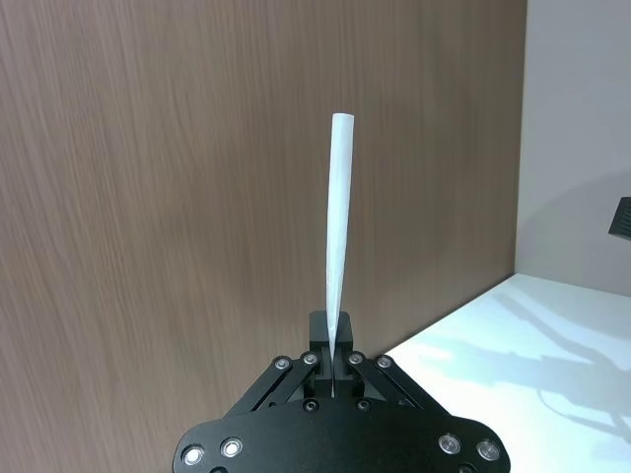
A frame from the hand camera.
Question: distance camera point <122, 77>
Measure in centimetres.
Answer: 30.3 cm

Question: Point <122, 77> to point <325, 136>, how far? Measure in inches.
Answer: 8.4 in

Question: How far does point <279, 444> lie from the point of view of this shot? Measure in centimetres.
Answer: 12.0 cm

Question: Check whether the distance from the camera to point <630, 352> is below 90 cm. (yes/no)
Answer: yes

